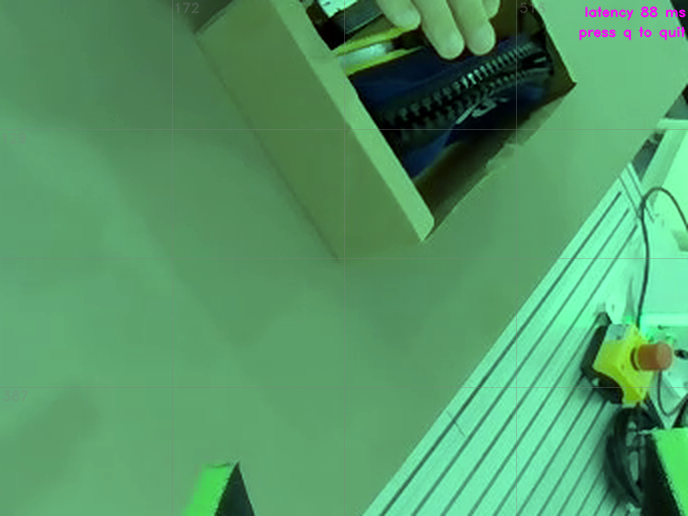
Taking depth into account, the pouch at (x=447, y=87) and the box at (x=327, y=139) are 8.2 centimeters apart.
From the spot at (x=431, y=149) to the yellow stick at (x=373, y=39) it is 13.1 centimeters.
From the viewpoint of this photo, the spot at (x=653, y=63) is 83.5 centimeters away.
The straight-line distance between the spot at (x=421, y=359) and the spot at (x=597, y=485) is 48.7 centimeters.
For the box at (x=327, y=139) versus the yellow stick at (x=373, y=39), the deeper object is the yellow stick.
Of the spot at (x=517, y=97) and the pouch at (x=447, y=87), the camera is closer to the pouch at (x=447, y=87).
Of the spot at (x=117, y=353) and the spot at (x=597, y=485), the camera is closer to the spot at (x=117, y=353).
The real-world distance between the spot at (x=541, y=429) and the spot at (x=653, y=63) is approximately 47.7 centimeters.
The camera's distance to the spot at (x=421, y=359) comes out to 53.2 centimeters.
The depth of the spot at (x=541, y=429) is 81.4 centimeters.
